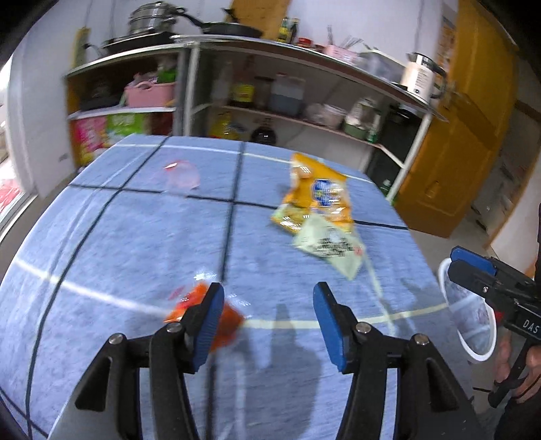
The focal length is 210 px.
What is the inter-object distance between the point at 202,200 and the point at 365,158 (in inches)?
50.93

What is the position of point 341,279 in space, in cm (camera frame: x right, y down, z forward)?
(7.8, 5.0, 20.6)

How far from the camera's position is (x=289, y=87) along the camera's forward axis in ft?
2.764

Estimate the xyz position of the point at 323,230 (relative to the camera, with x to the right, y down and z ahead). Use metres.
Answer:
(0.064, -0.002, 0.234)

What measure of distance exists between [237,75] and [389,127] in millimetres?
906

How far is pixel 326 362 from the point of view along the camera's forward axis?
5.44 inches

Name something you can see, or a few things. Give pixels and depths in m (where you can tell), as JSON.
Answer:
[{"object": "small orange-red wrapper", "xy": [230, 325], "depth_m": 0.147}, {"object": "clear plastic scrap", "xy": [181, 176]}]

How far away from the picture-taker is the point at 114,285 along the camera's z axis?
141 mm

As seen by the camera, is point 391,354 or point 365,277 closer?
point 391,354

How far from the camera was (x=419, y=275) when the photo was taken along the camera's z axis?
23.6 cm

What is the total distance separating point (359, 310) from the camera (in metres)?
0.181

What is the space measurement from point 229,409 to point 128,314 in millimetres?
105

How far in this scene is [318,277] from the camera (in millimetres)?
203

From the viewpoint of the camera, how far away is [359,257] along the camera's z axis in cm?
22.4

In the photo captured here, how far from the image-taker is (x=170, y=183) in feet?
0.861

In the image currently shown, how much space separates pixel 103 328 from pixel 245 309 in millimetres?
123

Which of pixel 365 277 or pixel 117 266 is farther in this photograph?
pixel 365 277

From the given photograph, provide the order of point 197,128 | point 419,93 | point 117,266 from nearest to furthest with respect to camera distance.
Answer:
point 117,266 → point 419,93 → point 197,128
